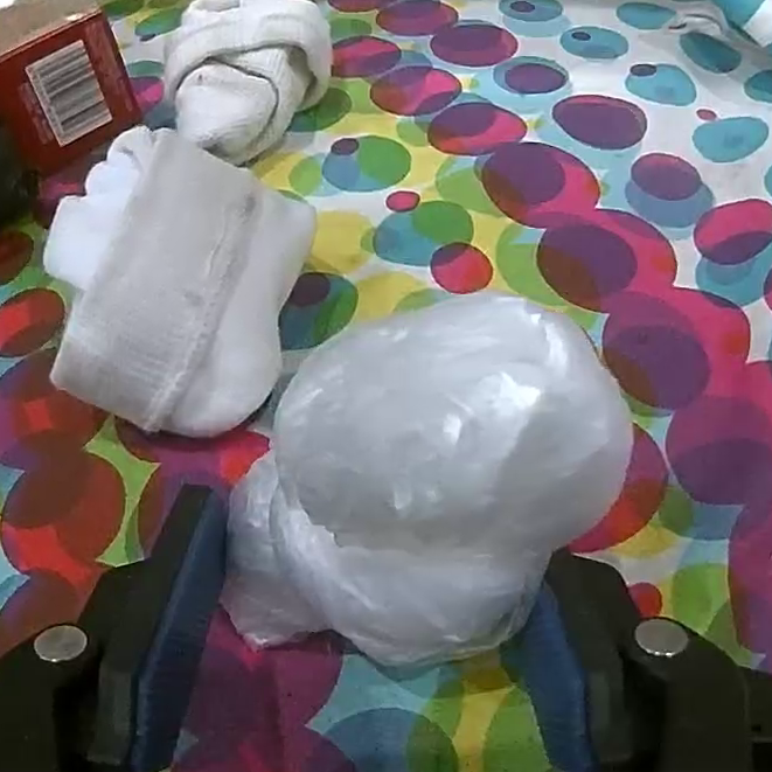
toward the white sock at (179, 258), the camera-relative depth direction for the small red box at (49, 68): closer
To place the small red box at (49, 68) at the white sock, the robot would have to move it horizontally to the right in the image.
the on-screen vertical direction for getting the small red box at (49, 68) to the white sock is down
